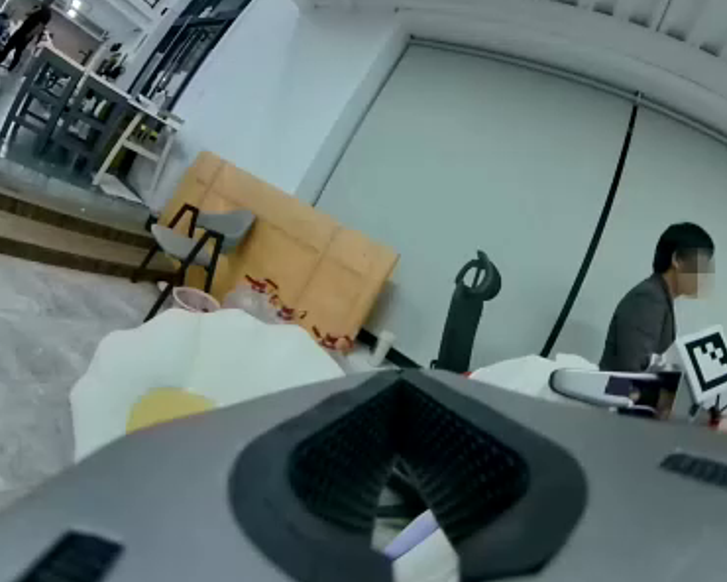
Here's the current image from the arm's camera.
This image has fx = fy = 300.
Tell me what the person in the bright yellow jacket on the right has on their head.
The person on the right is wearing a dark grey jacket, not a bright yellow one, and has only short dark hair on their head.
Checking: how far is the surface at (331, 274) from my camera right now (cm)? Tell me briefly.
Around 162 cm.
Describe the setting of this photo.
It is an indoor room with white walls, a grey floor and a raised area with tall chairs at the back left.
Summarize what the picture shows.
A tilted wide-angle view past a grey and black gripper shows a white scalloped object with a yellow centre, a large tan panel, a chair, a pale wall covering and a dark-haired person beside a black-and-white square marker.
